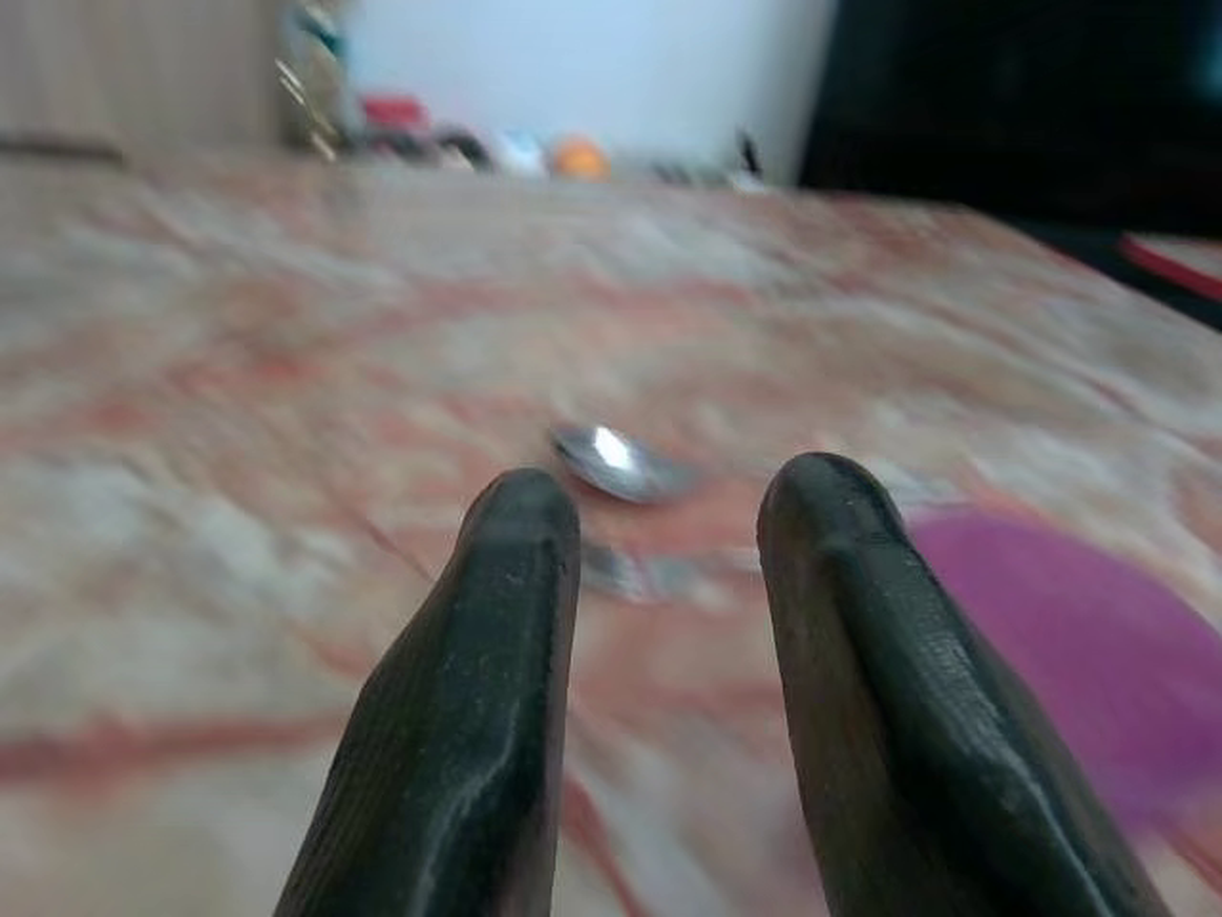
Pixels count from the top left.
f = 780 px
1. Please, the length of the spoon near (608, 459) in centimeters? Tell me briefly.
5.7 cm or so.
2. Tell me how far into the scene the spoon near (608, 459) sits, measured from the camera. Measure in centimeters. Tell me briefly.
Depth: 30.2 cm.
